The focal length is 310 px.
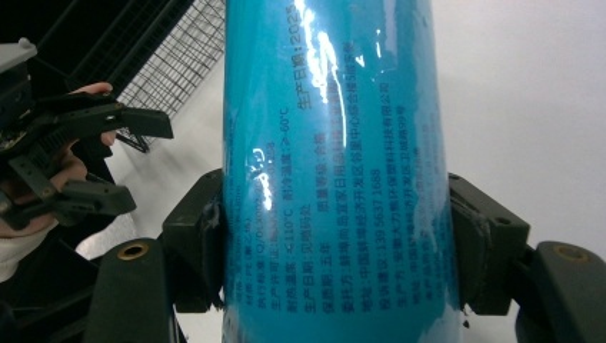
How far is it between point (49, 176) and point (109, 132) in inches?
2.22

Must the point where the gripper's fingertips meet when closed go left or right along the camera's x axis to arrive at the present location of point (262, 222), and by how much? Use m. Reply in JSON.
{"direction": "left", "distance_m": 0.017}

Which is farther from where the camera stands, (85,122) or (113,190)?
(85,122)

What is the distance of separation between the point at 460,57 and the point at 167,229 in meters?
0.211

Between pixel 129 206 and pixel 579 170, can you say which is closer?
pixel 579 170

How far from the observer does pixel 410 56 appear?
68 mm

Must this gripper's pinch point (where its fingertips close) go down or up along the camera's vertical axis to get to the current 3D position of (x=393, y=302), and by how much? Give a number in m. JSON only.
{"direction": "down", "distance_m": 0.017}

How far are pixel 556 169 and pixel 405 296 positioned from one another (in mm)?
144

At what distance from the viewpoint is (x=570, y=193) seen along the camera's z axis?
14.7 centimetres

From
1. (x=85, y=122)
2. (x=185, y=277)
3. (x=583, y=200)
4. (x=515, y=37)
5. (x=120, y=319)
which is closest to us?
(x=120, y=319)

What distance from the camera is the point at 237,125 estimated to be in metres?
0.073

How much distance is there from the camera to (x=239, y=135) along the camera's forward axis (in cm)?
7.2

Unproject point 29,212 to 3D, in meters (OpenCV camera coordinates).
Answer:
(-0.184, 0.027, 0.208)

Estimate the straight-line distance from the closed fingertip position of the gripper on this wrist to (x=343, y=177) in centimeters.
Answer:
5.1

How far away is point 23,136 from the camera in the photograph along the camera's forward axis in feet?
0.710

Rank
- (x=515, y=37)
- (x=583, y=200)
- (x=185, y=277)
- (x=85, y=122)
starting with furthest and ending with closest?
(x=85, y=122)
(x=515, y=37)
(x=583, y=200)
(x=185, y=277)

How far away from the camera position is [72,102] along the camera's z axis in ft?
0.847

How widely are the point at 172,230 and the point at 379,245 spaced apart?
0.045 m

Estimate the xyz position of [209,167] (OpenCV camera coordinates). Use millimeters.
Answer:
(-88, -4, 297)

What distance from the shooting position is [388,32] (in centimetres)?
6.6

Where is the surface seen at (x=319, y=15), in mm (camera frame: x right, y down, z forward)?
(4, -33, 64)

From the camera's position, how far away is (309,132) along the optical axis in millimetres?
64

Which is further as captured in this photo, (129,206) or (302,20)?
(129,206)

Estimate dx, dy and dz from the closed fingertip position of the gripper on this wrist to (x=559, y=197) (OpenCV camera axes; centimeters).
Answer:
(11.6, 0.4, 3.6)

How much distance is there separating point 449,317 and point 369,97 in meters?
0.051

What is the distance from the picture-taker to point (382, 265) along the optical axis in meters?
0.061

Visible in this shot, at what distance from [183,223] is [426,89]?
6.2cm
